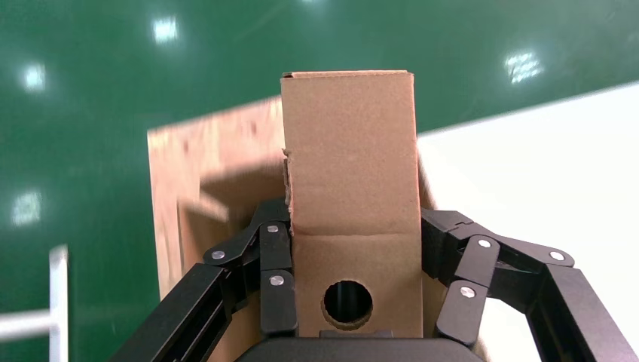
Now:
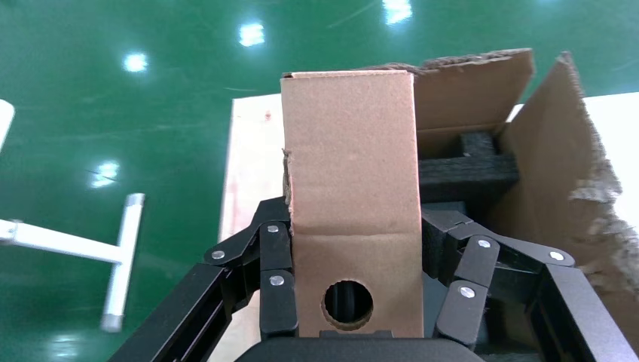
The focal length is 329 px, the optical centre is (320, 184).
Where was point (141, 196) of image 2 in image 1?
[64, 248]
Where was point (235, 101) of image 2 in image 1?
[150, 131]
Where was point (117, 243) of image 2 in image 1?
[46, 303]
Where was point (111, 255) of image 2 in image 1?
[41, 319]
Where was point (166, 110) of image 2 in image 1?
[75, 150]
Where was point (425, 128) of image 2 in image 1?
hidden
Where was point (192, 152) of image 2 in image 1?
[113, 192]
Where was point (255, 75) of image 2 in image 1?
[166, 101]
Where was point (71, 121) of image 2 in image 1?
out of view
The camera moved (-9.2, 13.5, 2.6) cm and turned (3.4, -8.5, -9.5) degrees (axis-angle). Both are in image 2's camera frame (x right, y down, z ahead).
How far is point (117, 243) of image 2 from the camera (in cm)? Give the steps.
Same point in image 1: (46, 303)
Lens distortion: small
Without the rotation = (46, 303) rotated by (-3.4, 8.5, 9.5) degrees = (101, 272)
Parallax in y = 272 - 243 = 29 px
Pixels from centre = 272 - 184 = 88 px
Depth = (focal length * move down - pixels from centre * move ahead) / parallax = (329 * 13.5 - 88 * 2.6) / 29 = (4441.5 - 228.8) / 29 = 4212.7 / 29 = 145.3 cm
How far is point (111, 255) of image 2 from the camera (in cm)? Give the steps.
Same point in image 1: (41, 319)
Lens distortion: small
Without the rotation = (41, 319) rotated by (-3.4, 8.5, 9.5) degrees = (94, 286)
Parallax in y = 286 - 255 = 31 px
Pixels from centre = 286 - 184 = 102 px
Depth = (focal length * move down - pixels from centre * move ahead) / parallax = (329 * 13.5 - 102 * 2.6) / 31 = (4441.5 - 265.2) / 31 = 4176.3 / 31 = 134.7 cm
